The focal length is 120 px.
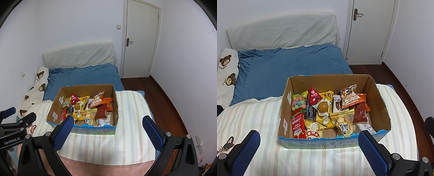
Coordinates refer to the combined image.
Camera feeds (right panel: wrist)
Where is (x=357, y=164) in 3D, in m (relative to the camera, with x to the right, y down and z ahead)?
(0.116, 0.256, 0.338)

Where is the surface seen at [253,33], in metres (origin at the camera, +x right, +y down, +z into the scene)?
(-0.904, -0.741, 1.242)

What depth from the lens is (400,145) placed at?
0.374 metres

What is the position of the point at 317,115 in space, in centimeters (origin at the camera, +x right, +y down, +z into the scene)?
(-2.6, 9.7, 41.9)

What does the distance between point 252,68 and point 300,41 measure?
0.724 meters

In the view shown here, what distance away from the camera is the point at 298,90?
504 mm

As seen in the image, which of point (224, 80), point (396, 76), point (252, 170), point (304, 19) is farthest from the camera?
point (396, 76)

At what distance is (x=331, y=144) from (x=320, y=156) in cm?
7.1

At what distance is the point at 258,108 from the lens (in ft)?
1.439

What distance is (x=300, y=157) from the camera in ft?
1.134

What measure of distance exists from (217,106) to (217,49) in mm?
759

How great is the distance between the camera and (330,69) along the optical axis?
124.1cm

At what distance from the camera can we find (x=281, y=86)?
1.023 metres

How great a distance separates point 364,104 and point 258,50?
1.534 meters

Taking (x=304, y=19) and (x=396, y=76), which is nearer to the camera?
(x=304, y=19)

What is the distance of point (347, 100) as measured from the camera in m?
0.443

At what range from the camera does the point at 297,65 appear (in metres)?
1.246

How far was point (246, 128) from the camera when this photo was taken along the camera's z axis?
373 mm

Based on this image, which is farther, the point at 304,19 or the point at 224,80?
the point at 304,19

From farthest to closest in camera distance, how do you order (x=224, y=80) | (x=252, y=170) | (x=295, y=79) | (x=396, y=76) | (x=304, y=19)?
(x=396, y=76)
(x=304, y=19)
(x=224, y=80)
(x=295, y=79)
(x=252, y=170)

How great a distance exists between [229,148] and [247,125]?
0.414 ft

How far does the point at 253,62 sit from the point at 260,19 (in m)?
0.583

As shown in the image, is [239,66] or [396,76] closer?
[239,66]
